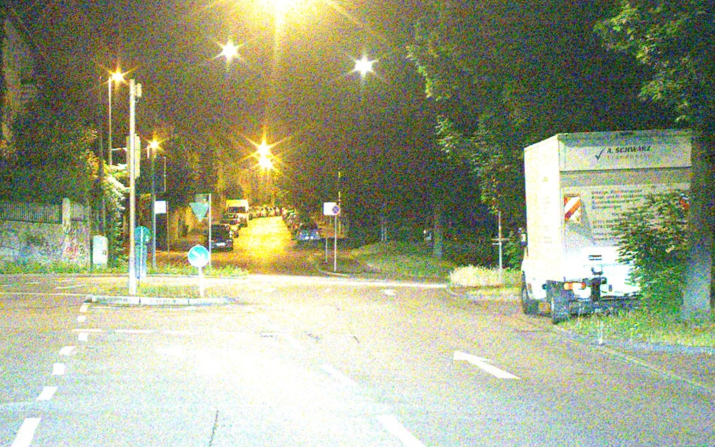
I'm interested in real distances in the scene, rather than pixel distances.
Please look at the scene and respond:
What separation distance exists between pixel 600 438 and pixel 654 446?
72 cm

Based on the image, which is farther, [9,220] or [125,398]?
[9,220]

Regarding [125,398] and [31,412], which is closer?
[31,412]

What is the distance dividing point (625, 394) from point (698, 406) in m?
1.54

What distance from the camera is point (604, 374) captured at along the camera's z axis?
73.9 ft

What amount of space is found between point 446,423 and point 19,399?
3.88 meters

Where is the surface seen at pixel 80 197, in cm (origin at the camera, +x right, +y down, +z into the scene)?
(-994, -95, 7280)

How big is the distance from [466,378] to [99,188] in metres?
55.4

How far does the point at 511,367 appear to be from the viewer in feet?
77.4

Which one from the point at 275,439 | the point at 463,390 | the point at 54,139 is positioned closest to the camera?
the point at 275,439

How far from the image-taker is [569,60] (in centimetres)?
4485

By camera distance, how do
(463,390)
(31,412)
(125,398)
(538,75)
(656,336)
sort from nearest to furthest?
1. (31,412)
2. (125,398)
3. (463,390)
4. (656,336)
5. (538,75)

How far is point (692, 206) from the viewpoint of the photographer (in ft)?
97.9

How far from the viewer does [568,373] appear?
2248 cm

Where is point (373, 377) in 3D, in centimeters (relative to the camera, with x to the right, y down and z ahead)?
(17, 159, 2128)

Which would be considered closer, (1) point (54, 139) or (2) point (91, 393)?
(2) point (91, 393)

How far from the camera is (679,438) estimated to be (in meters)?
15.5

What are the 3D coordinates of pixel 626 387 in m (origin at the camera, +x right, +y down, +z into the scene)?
(2.70, 1.64, 20.53)

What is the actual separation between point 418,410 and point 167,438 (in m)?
3.22

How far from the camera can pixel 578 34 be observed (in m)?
42.9

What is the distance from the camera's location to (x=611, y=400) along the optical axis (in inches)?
744

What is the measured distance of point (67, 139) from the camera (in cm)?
7575

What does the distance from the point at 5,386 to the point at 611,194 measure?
1469cm
